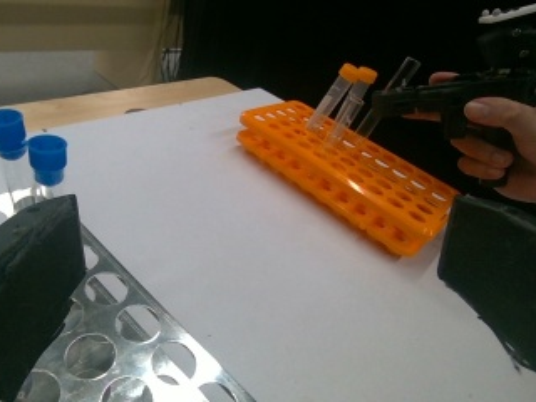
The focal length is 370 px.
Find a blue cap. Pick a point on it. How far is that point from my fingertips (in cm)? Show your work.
Where the fingertips would meet: at (254, 207), depth ~ 11.2 cm
Blue cap: at (46, 144), depth ~ 16.2 cm
Ahead = object depth - fingertip depth = 16.2 - 11.2 = 5.0 cm
Right of the fingertips ~ -8.9 cm
Down from the fingertips ~ -2.7 cm
Total distance = sqrt(ahead**2 + right**2 + down**2) = sqrt(5.0**2 + (-8.9)**2 + (-2.7)**2) = 10.6 cm
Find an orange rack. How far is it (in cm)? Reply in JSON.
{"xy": [391, 200], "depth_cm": 35.5}
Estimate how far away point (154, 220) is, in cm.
32.1
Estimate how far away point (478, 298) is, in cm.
8.1
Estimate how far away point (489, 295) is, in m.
0.08
